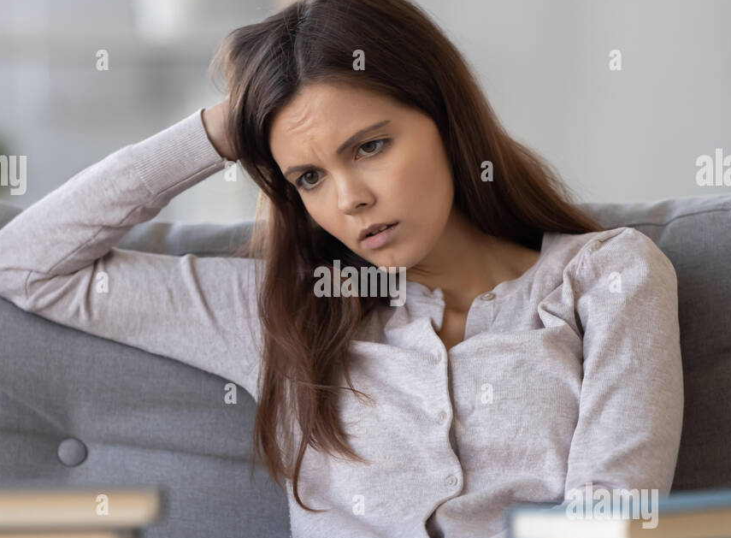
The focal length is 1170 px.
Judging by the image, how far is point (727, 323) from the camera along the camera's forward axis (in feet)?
4.99

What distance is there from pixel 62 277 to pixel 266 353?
304mm

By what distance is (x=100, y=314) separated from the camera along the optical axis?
1.54m

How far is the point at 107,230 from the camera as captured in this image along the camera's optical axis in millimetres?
1571

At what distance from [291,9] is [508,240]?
1.40 ft

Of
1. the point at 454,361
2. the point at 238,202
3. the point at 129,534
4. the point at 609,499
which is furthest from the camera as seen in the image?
the point at 238,202

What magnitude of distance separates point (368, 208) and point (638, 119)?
2.58 m

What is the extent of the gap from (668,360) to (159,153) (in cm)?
71

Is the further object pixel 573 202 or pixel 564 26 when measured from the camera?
pixel 564 26

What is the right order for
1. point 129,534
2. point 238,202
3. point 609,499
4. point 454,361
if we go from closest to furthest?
point 129,534 < point 609,499 < point 454,361 < point 238,202

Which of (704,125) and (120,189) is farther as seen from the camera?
(704,125)

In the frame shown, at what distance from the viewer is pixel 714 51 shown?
12.3 feet

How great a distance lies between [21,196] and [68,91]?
1.24 feet

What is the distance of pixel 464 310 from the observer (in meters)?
1.55

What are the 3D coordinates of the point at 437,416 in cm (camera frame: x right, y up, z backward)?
(9, -18, -141)

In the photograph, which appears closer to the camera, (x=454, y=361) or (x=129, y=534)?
(x=129, y=534)

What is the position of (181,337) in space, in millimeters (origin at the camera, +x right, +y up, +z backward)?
(-242, -90, -1532)

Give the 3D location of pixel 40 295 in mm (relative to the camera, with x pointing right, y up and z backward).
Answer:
(-433, -35, -1552)

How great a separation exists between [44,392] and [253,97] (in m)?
0.49

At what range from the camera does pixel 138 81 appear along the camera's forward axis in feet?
12.6

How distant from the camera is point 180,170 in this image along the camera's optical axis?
1567 mm

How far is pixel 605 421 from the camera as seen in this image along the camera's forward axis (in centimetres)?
130

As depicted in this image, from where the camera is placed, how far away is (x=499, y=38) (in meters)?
3.84
